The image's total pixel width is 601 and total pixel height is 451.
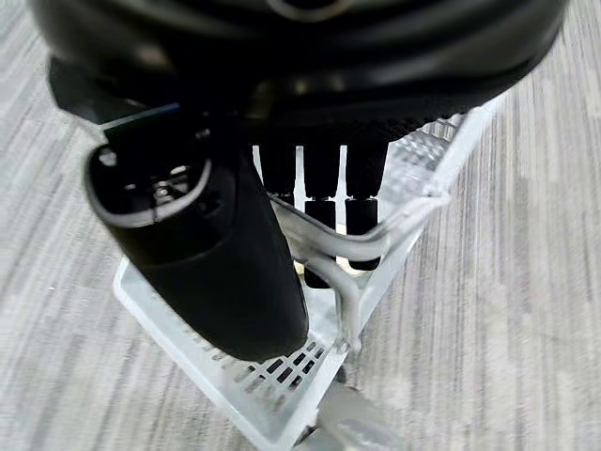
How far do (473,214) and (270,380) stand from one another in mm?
631

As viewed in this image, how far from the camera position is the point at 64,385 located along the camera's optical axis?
0.605m

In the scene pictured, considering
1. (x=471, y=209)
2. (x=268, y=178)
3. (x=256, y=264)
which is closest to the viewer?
(x=256, y=264)

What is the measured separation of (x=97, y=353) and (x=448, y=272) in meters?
0.806

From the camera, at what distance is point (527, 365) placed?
0.575 m

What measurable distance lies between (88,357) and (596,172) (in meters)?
1.309

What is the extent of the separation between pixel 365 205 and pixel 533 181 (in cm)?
81.6

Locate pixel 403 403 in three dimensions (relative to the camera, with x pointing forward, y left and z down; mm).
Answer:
(562, -205, 336)

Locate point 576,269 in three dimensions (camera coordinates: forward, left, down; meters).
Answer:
(0.638, -0.627, 0.080)

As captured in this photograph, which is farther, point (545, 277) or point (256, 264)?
point (545, 277)

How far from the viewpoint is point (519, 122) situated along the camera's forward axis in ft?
2.567

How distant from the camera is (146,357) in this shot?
0.618 m

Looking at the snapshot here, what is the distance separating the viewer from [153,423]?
57.2 centimetres

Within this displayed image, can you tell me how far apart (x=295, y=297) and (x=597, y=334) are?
83.7cm

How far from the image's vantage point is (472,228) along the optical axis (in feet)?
2.229

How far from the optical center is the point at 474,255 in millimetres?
658

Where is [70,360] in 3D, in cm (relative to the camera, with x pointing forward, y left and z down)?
(62.3, 50.6, 27.9)

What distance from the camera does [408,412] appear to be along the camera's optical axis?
55.6cm

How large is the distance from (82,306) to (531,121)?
1.253m

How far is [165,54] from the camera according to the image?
0.045m

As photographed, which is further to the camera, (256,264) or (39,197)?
(39,197)

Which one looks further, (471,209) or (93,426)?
(471,209)

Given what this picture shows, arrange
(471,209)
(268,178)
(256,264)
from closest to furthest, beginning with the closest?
1. (256,264)
2. (268,178)
3. (471,209)
